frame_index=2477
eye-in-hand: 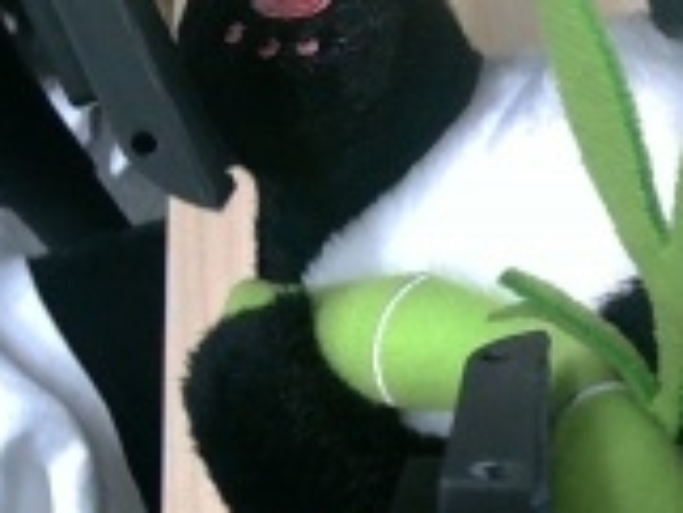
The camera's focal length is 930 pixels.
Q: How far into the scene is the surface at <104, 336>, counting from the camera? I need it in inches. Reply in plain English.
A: Its depth is about 15.2 inches.
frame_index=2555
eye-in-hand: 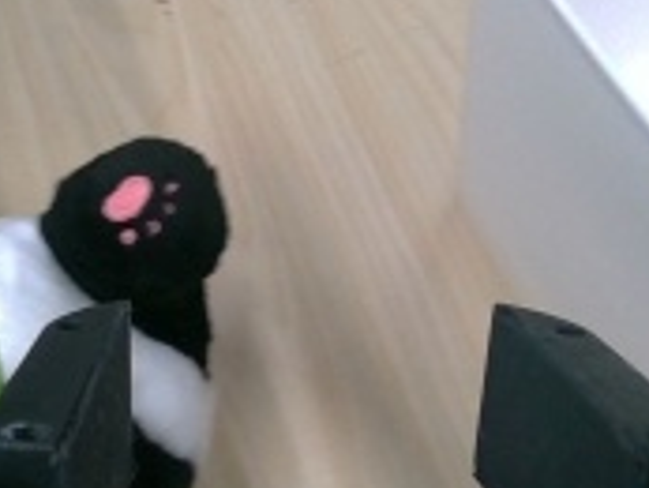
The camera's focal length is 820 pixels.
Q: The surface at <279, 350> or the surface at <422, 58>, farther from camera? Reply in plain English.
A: The surface at <422, 58> is more distant.
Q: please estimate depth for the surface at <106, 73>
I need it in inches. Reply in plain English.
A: Looks like 14.6 inches.
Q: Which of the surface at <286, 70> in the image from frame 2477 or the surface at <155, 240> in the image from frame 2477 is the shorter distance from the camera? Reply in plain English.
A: The surface at <286, 70> in the image from frame 2477.
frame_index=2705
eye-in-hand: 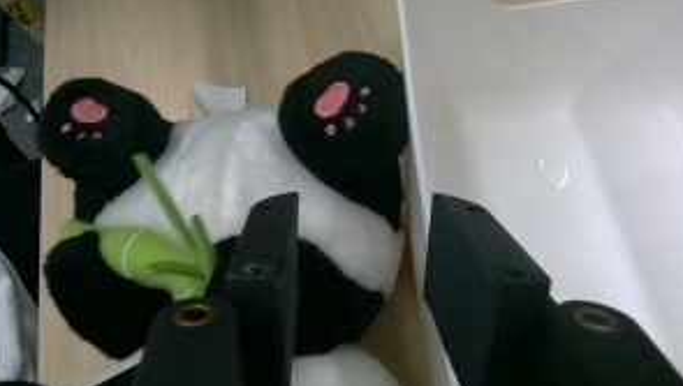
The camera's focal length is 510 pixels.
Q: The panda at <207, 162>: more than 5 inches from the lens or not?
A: yes
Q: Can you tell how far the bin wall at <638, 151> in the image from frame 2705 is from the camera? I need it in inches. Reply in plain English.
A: 11.0 inches from the camera.
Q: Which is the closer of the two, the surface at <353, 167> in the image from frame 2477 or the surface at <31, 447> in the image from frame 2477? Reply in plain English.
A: It looks like the surface at <353, 167> in the image from frame 2477 is nearer.
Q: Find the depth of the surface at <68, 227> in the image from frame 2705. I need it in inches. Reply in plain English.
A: It's about 8.3 inches away.
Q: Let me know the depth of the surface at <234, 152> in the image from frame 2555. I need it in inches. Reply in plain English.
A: Estimated at 13.7 inches.
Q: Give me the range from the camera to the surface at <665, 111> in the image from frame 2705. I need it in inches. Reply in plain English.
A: I'd say 10.8 inches.
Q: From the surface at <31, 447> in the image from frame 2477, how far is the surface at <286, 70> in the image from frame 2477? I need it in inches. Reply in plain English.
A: Roughly 9.0 inches.
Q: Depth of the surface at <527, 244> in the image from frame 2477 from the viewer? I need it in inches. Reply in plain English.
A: Around 5.3 inches.
